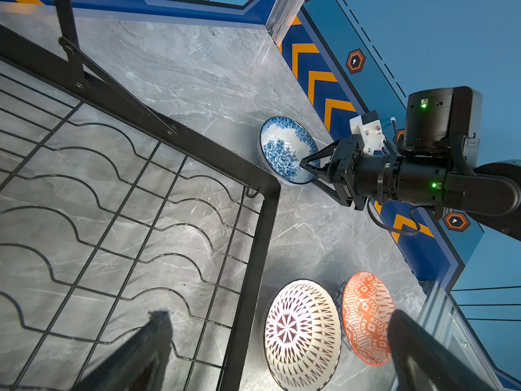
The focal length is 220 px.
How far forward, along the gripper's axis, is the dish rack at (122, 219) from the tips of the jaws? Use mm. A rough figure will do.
Around 159 mm
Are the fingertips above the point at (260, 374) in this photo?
Yes
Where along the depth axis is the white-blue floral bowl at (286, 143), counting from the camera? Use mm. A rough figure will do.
Around 419 mm
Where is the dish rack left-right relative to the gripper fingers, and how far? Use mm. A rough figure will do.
180 mm left
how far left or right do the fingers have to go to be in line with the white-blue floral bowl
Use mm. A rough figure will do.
14 mm right
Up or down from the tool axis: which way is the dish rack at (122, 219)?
Down
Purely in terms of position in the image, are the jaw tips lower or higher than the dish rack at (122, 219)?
Lower
